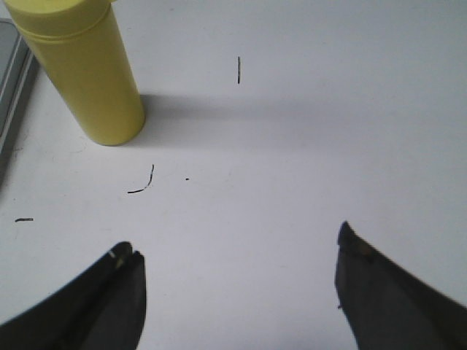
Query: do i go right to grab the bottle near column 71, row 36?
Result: no
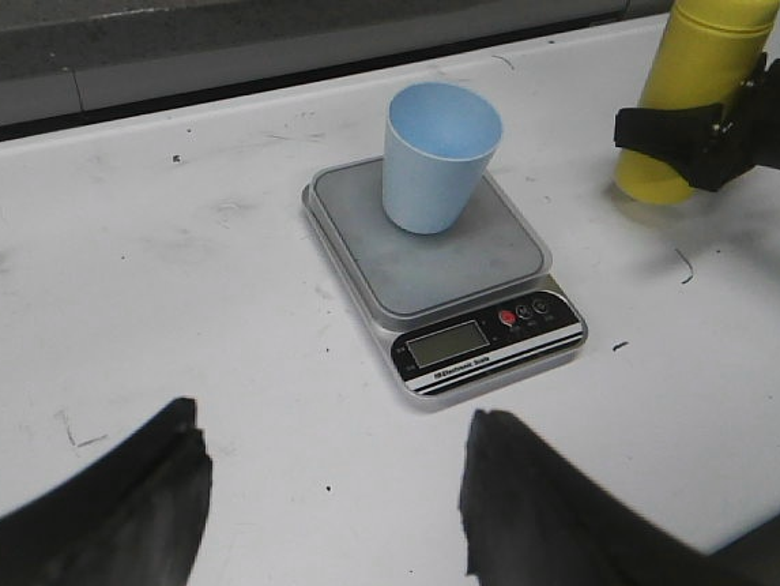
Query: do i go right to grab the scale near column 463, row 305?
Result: yes
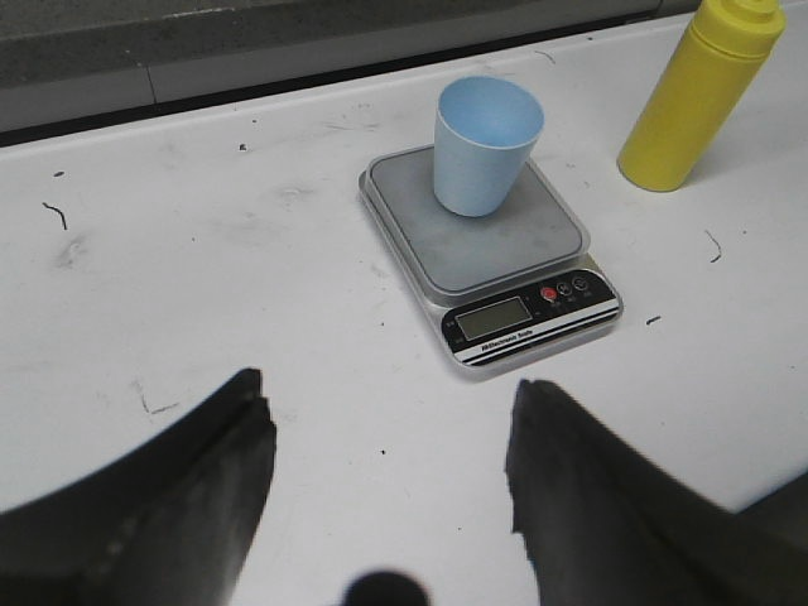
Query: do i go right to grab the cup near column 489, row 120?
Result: yes
